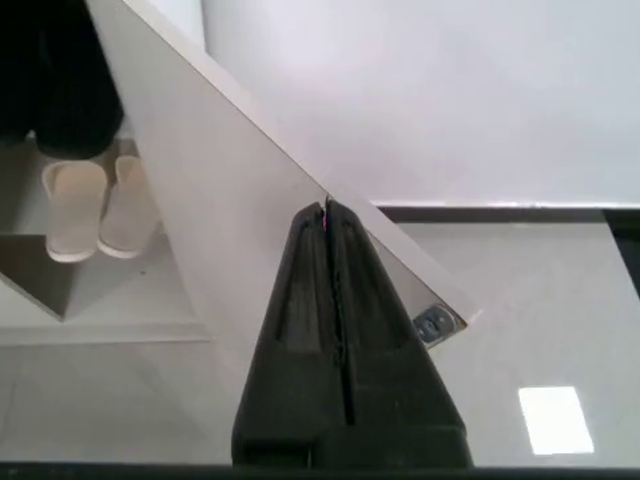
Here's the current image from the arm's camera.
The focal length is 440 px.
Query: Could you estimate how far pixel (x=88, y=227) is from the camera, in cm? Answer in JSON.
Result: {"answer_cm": 58.9}
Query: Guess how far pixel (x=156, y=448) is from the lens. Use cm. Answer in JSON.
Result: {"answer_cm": 81.0}
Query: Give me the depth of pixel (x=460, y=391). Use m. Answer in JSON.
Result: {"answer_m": 0.916}
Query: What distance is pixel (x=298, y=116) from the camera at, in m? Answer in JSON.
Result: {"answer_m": 0.631}
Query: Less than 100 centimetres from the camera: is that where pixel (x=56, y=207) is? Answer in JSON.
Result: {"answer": true}
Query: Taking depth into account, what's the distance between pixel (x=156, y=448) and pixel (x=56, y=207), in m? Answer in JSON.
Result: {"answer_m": 0.496}
